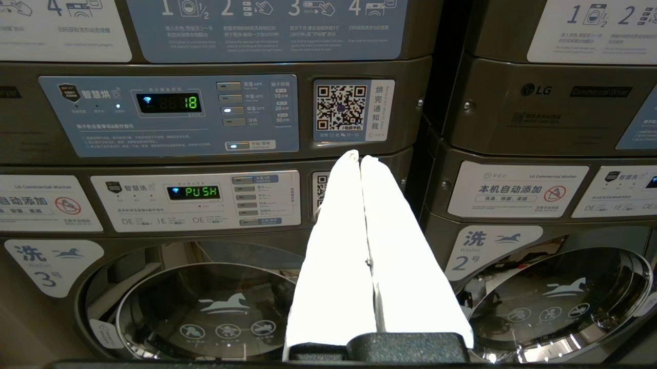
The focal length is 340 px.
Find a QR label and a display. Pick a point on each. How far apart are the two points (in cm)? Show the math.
QR label: at (341, 101), depth: about 41.3 cm
Display: at (156, 103), depth: about 38.2 cm
Gap across the image: about 21.1 cm
Depth gap = 41.3 - 38.2 = 3.1 cm
Distance = sqrt(gap across the image^2 + depth gap^2) = sqrt(21.1^2 + 3.1^2) = 21.3 cm
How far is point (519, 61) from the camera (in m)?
0.396
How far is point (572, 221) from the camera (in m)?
0.561
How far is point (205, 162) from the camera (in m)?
0.436
